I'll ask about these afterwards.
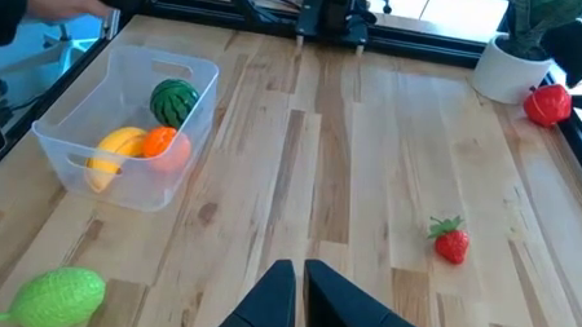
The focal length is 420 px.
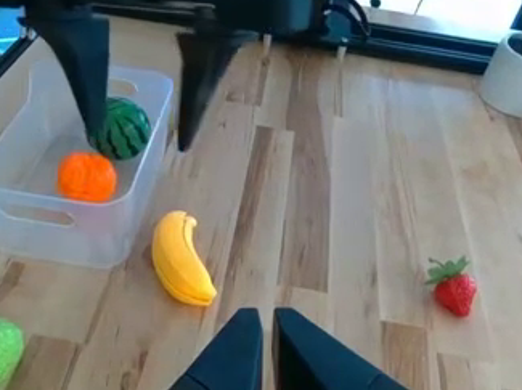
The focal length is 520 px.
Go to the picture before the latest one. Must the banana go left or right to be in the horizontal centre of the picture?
right
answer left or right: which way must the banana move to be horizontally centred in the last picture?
right
